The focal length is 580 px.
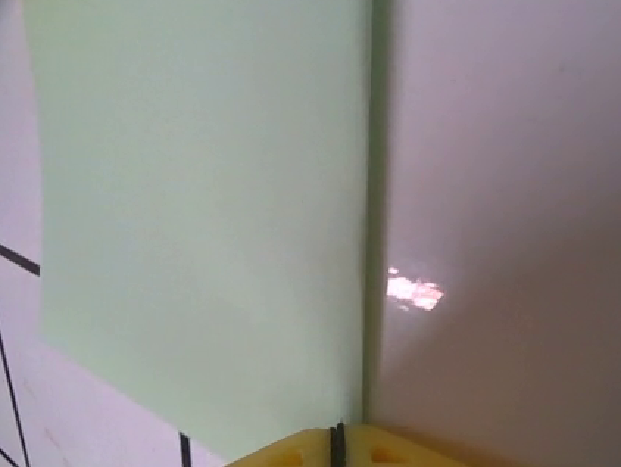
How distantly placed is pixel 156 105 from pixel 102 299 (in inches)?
2.18

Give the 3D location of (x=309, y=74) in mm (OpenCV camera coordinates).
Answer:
(0, -23, 84)

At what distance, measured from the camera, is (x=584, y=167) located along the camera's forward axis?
6.3 cm

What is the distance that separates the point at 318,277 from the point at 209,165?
28 mm

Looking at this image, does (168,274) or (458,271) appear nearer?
(458,271)

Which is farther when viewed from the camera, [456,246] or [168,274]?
[168,274]

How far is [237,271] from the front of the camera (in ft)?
0.340

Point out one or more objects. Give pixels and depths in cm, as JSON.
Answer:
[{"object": "sheet", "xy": [202, 167], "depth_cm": 10.3}]

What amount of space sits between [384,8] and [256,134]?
0.098ft

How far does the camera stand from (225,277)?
0.106 metres

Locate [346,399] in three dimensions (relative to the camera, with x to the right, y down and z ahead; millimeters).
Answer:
(6, 27, 94)

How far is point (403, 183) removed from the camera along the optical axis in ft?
0.257

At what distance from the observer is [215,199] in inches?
4.05

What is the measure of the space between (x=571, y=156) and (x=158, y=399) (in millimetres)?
108

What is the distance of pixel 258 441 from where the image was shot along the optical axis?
11.3 centimetres

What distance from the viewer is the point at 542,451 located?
7.5 centimetres

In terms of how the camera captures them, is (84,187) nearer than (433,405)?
No

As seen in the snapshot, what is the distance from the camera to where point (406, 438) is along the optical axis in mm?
91
